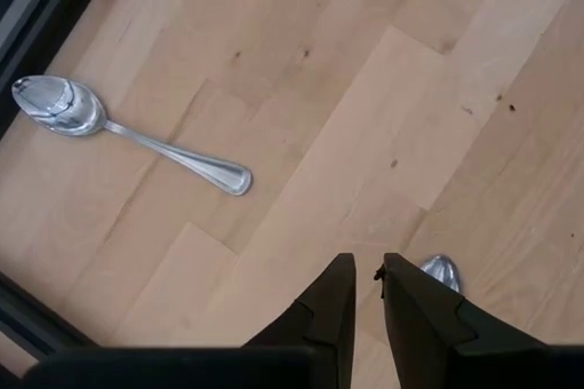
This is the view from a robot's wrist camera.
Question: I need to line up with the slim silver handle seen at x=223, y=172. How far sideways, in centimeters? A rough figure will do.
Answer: 9 to the left

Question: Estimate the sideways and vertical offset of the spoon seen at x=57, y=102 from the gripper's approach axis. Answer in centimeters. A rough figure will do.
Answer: 21 to the left; 4 up

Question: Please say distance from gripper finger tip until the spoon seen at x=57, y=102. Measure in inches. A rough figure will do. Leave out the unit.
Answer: 11

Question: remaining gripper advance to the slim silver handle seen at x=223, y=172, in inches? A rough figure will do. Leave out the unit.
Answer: 6

